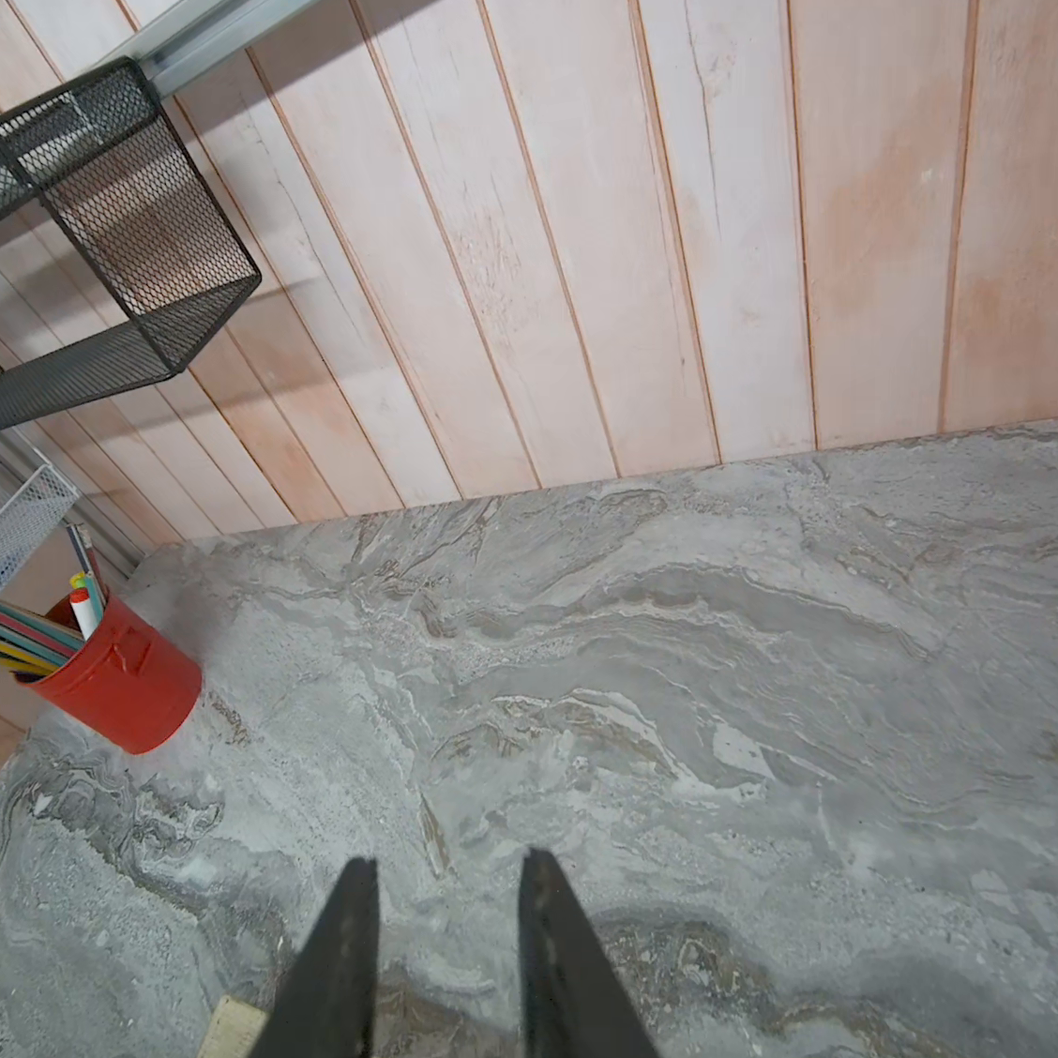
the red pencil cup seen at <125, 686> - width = 106 mm
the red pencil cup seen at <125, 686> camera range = 524 mm
